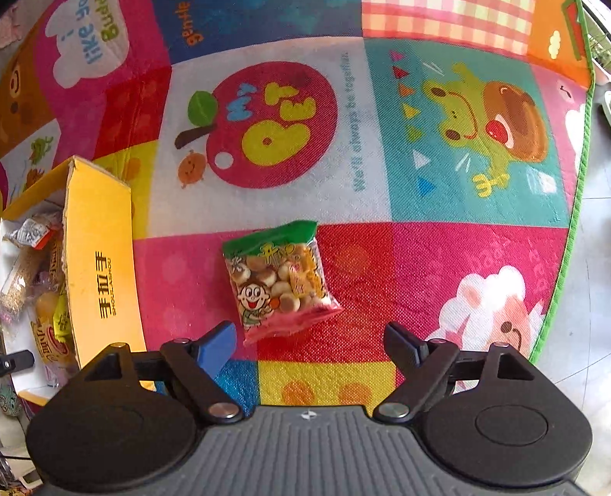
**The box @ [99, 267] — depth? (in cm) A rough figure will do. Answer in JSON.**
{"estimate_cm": 18}

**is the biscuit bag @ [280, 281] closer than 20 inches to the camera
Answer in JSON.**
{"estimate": true}

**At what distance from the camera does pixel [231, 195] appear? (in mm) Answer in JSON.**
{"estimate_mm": 218}

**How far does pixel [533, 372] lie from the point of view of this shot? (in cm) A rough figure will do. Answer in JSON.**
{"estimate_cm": 6}

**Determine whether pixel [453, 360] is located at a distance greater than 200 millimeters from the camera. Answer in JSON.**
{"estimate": false}

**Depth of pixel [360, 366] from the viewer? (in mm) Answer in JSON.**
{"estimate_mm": 187}

